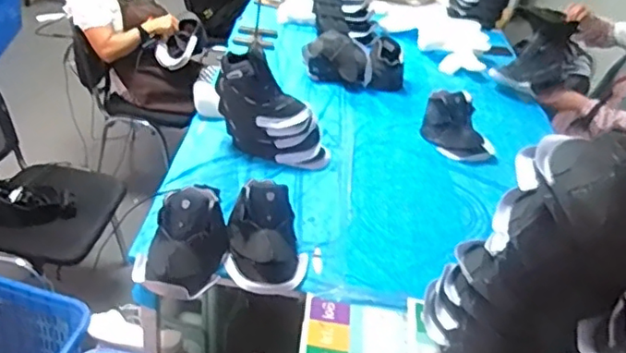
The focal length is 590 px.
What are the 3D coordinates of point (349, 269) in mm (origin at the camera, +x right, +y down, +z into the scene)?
(83, 223, 1400)

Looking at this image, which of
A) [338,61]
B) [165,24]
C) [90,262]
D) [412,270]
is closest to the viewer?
[412,270]

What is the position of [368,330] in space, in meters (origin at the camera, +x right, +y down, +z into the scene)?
(0.116, 0.328, 1.241)

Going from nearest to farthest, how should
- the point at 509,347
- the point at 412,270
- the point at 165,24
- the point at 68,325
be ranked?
the point at 509,347 → the point at 412,270 → the point at 68,325 → the point at 165,24

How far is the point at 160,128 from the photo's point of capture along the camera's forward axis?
263.6 cm

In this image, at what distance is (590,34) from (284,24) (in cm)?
127.4

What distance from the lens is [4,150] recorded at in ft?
6.546

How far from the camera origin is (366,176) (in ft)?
5.816

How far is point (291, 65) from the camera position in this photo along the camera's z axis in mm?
2399

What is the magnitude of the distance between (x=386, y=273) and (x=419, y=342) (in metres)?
0.227

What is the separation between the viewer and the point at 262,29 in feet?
8.550

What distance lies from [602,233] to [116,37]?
206.6 cm

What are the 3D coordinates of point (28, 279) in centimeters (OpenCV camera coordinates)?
(-90.1, 32.3, 177.4)

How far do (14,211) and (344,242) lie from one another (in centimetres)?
110.6

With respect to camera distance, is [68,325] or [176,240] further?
[68,325]

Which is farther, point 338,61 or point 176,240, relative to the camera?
point 338,61

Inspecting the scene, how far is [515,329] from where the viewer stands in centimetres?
101.4

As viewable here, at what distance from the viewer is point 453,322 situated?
113.9 cm

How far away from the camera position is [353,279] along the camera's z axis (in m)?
1.369

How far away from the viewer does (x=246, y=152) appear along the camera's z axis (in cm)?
176.7

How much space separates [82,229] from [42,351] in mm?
415

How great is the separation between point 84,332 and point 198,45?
1354 millimetres

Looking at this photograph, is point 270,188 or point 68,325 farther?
point 68,325
